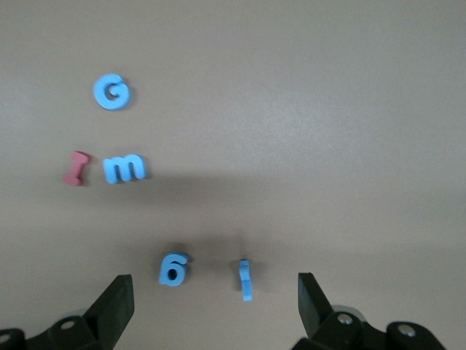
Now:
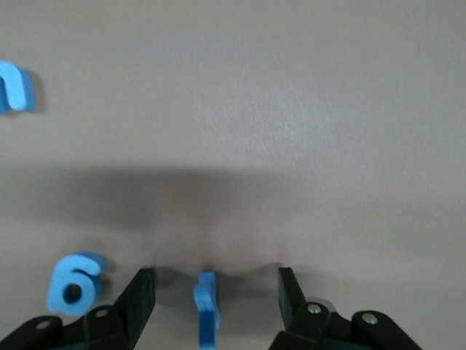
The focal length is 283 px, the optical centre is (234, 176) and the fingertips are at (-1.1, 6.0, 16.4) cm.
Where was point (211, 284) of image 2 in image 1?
[247, 265]
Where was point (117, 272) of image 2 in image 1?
[194, 262]
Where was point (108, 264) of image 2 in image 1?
[189, 258]
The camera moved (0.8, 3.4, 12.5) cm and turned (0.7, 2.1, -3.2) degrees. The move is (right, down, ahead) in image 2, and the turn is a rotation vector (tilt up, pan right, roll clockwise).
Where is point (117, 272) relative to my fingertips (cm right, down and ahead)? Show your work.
Same point in image 1: (194, 262)
Lens distortion: small
Without the rotation = (194, 262) rotated by (-0.7, -2.1, 3.2) degrees = (178, 264)
Parallax in x = 178 − 117 = 61 px
Pixels from centre = 178 − 234 = -56 px
Depth = (focal length × move right − pixels from centre × move ahead) / parallax = (283 × 0.8 − (-56) × 12.5) / 61 = (226.4 − (-700)) / 61 = 926.4 / 61 = 15.2 cm
Right of the camera = (x − centre x) × depth / focal length = (117 − 234) × 15.2 / 283 = -6.3 cm
Down from the camera = (y − centre y) × depth / focal length = (272 − 176) × 15.2 / 283 = 5.2 cm
Offset = (right, down, depth) − fingertips = (-6.3, 5.2, 15.2) − (-1.1, 6.0, 16.4) = (-5.2, -0.8, -1.2) cm
If I closed now, would that point be between the fingertips? no
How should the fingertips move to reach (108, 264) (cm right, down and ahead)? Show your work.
Same point in image 1: (189, 258)
Lens distortion: small
Without the rotation = (189, 258) rotated by (-0.7, -2.1, 3.2) degrees = (173, 259)
Parallax in x = 173 − 108 = 65 px
Pixels from centre = 173 − 234 = -61 px
Depth = (focal length × move right − pixels from centre × move ahead) / parallax = (283 × 0.8 − (-61) × 12.5) / 65 = (226.4 − (-762.5)) / 65 = 988.9 / 65 = 15.2 cm
Right of the camera = (x − centre x) × depth / focal length = (108 − 234) × 15.2 / 283 = -6.8 cm
Down from the camera = (y − centre y) × depth / focal length = (264 − 176) × 15.2 / 283 = 4.7 cm
Offset = (right, down, depth) − fingertips = (-6.8, 4.7, 15.2) − (-1.1, 6.0, 16.4) = (-5.7, -1.3, -1.2) cm
If I closed now, would that point be between the fingertips? no
